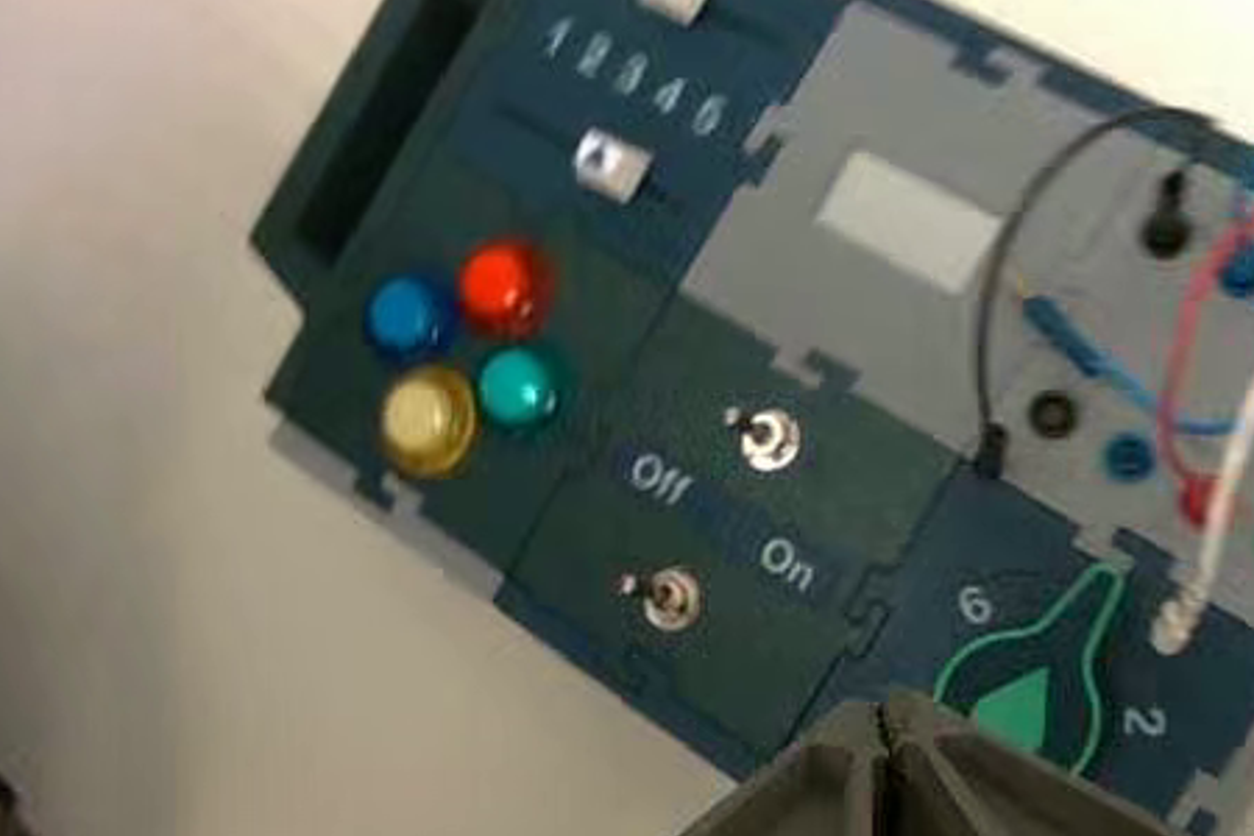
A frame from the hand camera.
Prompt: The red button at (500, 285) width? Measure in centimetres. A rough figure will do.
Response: 3 centimeters

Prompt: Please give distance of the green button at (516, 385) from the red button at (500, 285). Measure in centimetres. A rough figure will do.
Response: 3 centimeters

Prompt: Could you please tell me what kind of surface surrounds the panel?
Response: A plain, pale beige surface

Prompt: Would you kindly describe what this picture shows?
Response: A gripper is poised over a dark panel fitted with coloured buttons, toggle switches, sliders, a green pointed shape and a grey section with wires and sockets.

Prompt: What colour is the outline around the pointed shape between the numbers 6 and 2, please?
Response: The outline is green.

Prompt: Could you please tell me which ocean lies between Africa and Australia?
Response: The Indian Ocean

